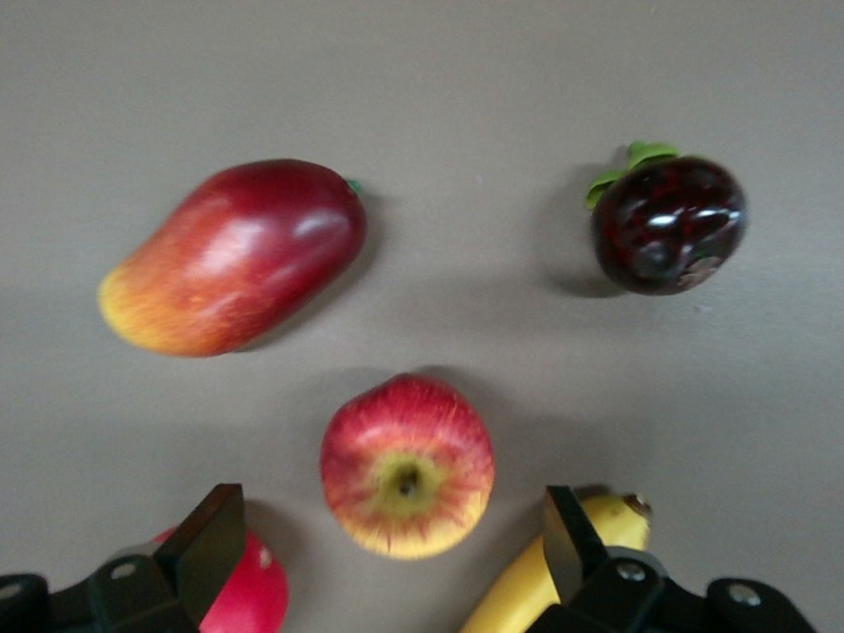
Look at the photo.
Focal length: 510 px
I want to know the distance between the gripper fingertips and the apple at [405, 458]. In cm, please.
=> Distance from the fingertips to the apple at [405, 458]: 3.3 centimetres.
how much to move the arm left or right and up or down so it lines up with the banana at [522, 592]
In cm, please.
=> To face the banana at [522, 592] head-on, the hand should translate 5.4 centimetres to the right and 6.5 centimetres down.
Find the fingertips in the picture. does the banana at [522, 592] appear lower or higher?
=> The banana at [522, 592] is lower in the picture.
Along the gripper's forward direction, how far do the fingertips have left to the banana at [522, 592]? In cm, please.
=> The approach-axis offset between the TCP and the banana at [522, 592] is 6.0 centimetres.
